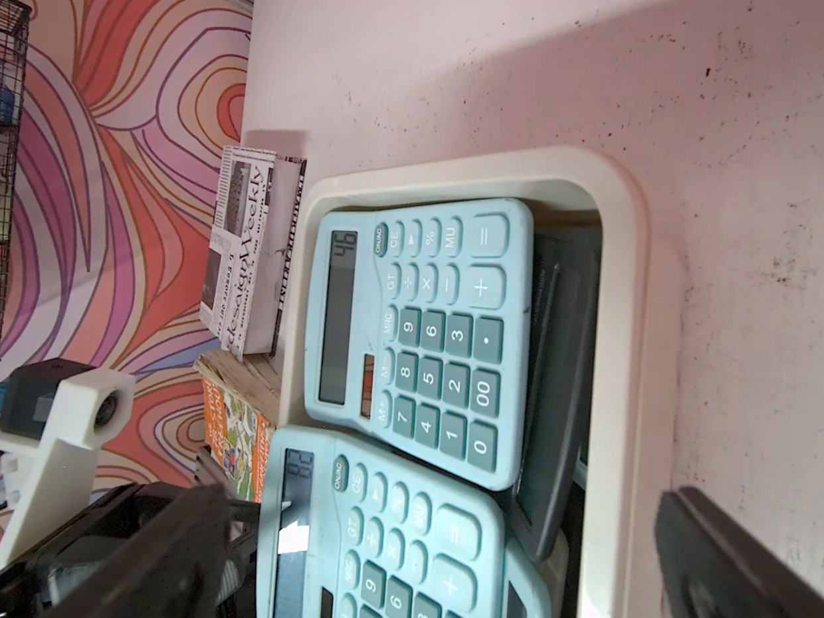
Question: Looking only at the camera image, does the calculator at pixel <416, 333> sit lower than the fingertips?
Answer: no

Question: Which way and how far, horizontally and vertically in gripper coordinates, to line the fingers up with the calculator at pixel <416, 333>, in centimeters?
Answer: left 1.9 and down 4.8

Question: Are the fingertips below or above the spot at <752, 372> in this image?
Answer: below

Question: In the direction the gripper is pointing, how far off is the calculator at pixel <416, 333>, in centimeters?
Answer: 12.9

